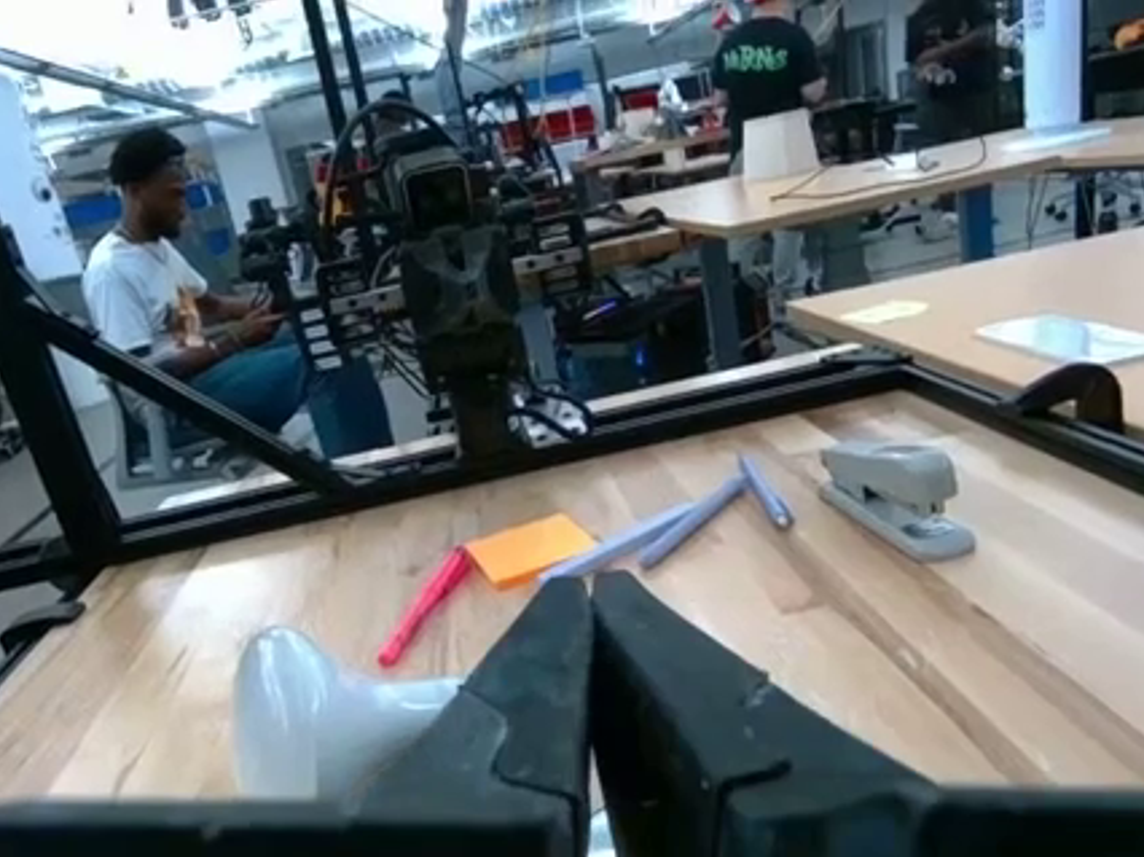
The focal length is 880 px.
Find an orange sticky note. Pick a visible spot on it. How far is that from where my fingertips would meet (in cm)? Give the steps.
Where the fingertips would meet: pixel (584, 624), depth ≈ 10.9 cm
Orange sticky note: pixel (522, 549), depth ≈ 58.6 cm
Forward = object depth - fingertip depth = 58.6 - 10.9 = 47.7 cm
Right of the fingertips ≈ 0.5 cm
Down from the fingertips ≈ 3.1 cm
Straight-line distance = √(forward² + right² + down²) = √(47.7² + 0.5² + 3.1²) = 47.8 cm
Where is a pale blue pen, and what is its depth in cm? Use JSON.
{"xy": [648, 530], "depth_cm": 56.6}
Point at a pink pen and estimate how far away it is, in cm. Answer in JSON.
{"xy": [457, 562], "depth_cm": 58.7}
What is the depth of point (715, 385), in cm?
81.2
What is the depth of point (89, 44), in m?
4.43
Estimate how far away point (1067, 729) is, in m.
0.34
